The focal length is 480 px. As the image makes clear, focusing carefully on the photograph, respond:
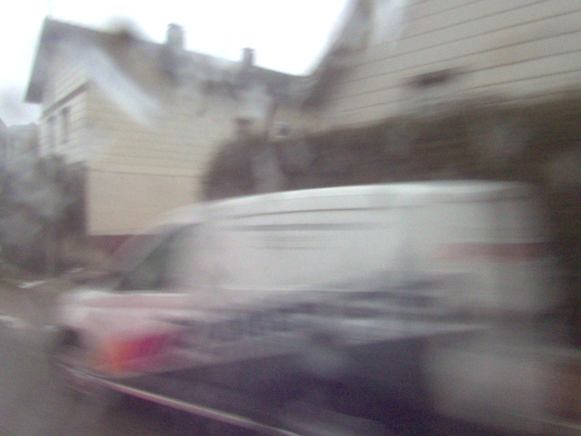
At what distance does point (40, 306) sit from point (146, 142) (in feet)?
23.9

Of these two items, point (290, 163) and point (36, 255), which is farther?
point (36, 255)

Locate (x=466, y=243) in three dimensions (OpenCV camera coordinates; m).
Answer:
(0.84, 0.12, 2.40)

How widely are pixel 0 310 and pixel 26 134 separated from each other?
23.6 meters

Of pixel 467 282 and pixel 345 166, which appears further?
pixel 345 166

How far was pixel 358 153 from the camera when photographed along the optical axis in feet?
22.0

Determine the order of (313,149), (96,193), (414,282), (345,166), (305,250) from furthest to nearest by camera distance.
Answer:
(96,193)
(313,149)
(345,166)
(305,250)
(414,282)

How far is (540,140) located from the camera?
5.24 metres

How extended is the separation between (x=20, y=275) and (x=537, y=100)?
15.0 metres

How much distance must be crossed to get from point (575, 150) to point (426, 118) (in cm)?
164

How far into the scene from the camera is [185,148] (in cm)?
1689

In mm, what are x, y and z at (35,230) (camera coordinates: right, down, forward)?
(-7395, 348, 13220)

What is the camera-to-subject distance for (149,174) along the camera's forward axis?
15967 millimetres

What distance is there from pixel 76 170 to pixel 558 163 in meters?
13.9

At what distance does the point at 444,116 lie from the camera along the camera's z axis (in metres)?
6.07

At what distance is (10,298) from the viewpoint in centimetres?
1182

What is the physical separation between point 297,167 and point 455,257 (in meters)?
5.16

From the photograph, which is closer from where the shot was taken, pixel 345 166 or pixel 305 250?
pixel 305 250

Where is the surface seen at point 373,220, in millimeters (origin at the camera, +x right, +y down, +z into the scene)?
(461, 13, 2757)

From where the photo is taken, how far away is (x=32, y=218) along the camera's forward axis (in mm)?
13194

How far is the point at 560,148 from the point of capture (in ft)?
16.7

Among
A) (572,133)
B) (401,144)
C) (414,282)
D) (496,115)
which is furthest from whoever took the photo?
(401,144)

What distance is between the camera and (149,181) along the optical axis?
15.8m
